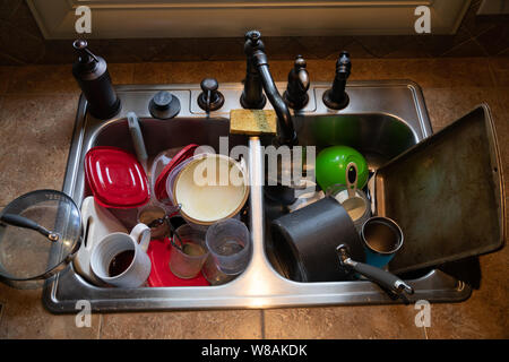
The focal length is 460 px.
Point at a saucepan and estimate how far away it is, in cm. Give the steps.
Position in the image: (326, 247)
Endpoints: (274, 221), (412, 291)
Size in the image = √((412 − 274)² + (291 − 221)²) = 155 px
True size ≈ 29.4 cm
Distance = focal length × true size / size in the image = 460 × 29.4 / 155 = 87.3 cm
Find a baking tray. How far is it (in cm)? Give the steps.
Position in the image: (446, 195)
Endpoints: (410, 270), (485, 104)
Size in the image = √((485 − 410)² + (270 − 104)²) = 182 px
True size ≈ 33.5 cm
Distance = focal length × true size / size in the image = 460 × 33.5 / 182 = 84.7 cm
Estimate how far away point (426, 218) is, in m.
0.897
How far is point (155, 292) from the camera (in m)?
0.855
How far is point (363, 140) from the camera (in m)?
1.111
